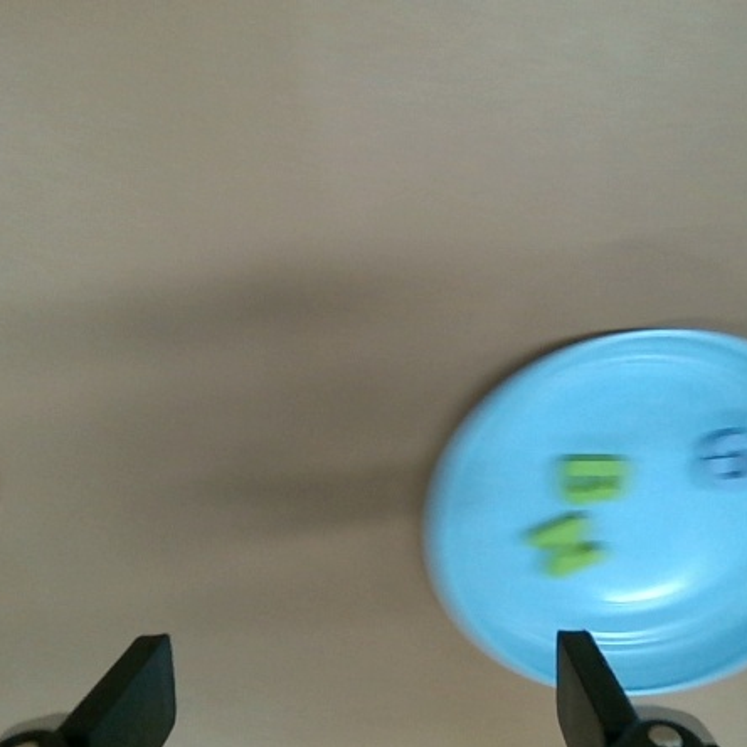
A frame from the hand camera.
how much further forward from fingertips to the blue plate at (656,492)
Use millimetres.
Answer: 156mm forward.
Relative to my fingertips, how far to the side is the blue plate in millimetres?
Answer: Roughly 135mm to the right.
